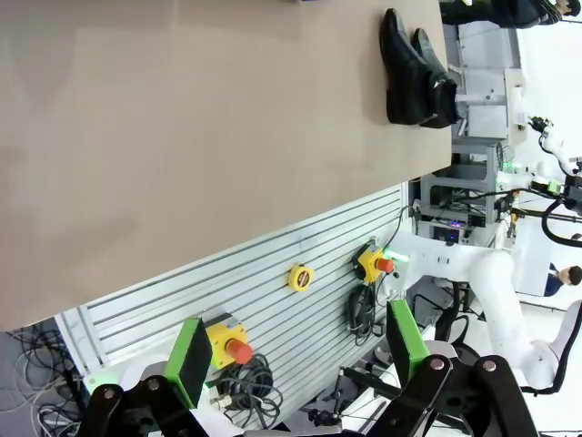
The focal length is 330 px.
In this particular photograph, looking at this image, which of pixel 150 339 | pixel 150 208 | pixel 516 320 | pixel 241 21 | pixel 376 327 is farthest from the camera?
pixel 376 327

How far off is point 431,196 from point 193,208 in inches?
107.90

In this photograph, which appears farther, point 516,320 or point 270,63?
point 516,320

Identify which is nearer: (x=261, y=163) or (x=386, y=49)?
(x=261, y=163)

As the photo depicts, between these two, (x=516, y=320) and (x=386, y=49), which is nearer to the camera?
(x=386, y=49)

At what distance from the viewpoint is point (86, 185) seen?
30.7 cm

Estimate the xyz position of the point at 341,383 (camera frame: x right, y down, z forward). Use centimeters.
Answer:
(15.2, 48.7, 92.2)

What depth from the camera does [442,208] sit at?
2662 mm

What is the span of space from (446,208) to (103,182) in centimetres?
281.8

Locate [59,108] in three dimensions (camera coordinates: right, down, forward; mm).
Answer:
(-241, -119, 268)

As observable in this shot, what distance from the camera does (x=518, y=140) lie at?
213.2 cm

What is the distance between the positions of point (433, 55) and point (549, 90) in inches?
129.01

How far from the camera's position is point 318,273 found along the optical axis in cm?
82.6

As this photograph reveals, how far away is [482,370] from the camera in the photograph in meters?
0.090

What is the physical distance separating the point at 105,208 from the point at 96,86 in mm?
135

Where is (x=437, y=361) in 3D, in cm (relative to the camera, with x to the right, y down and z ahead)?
(5.0, 4.7, 9.9)

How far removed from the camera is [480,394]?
8.8cm

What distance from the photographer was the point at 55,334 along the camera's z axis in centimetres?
100.9

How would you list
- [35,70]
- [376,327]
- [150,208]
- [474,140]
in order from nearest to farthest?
[35,70]
[150,208]
[376,327]
[474,140]

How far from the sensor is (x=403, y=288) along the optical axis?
1020 mm

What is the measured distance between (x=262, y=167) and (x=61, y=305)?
32.6 centimetres

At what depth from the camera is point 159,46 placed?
330mm

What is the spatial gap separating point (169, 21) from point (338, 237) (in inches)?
25.79
